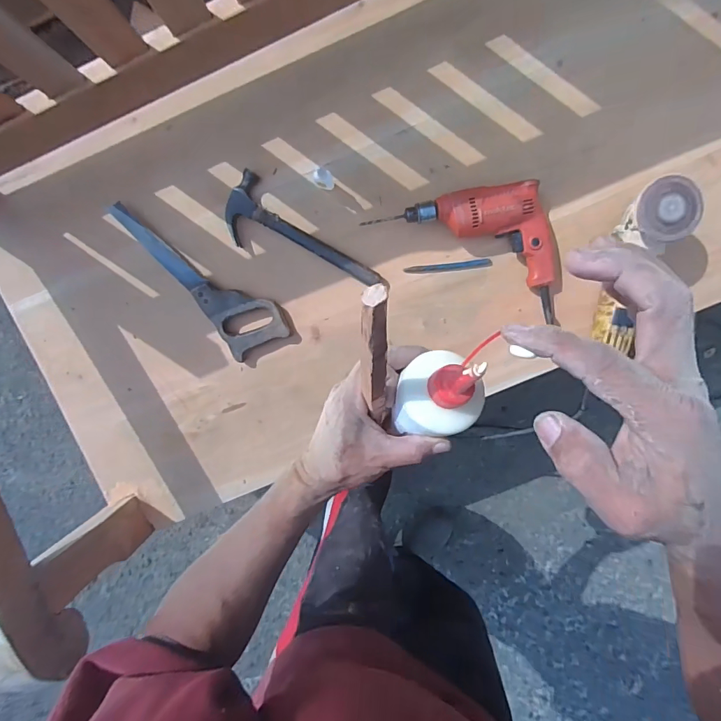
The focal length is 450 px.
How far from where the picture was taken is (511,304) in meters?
0.79

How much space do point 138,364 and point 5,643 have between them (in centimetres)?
44.8

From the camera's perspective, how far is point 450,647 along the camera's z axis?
731mm

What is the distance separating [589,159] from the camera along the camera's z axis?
784 mm

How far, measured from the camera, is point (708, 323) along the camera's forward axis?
125.3cm

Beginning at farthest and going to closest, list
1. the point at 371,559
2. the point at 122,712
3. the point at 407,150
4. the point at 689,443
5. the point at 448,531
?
1. the point at 448,531
2. the point at 407,150
3. the point at 371,559
4. the point at 122,712
5. the point at 689,443

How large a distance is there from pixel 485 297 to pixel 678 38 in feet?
1.73

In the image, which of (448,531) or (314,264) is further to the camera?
(448,531)

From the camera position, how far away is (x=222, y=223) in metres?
0.79

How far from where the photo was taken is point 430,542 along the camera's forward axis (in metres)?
1.35

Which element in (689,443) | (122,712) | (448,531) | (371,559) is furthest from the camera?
(448,531)

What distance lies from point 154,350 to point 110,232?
0.22 meters

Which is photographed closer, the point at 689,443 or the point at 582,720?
the point at 689,443

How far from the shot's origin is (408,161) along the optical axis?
2.515ft

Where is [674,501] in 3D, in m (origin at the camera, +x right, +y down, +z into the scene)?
(0.142, 0.064, 0.204)

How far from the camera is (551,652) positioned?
1.43m

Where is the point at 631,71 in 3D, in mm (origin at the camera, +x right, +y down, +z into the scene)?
(456, -486, 759)

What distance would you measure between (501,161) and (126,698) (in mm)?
840

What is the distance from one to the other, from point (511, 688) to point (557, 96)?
5.417ft

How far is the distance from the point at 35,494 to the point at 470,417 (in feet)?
5.43

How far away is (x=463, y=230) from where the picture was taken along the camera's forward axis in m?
0.73

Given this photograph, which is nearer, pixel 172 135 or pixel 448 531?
pixel 172 135

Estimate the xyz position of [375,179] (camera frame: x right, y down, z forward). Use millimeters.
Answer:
(26, -314, 781)
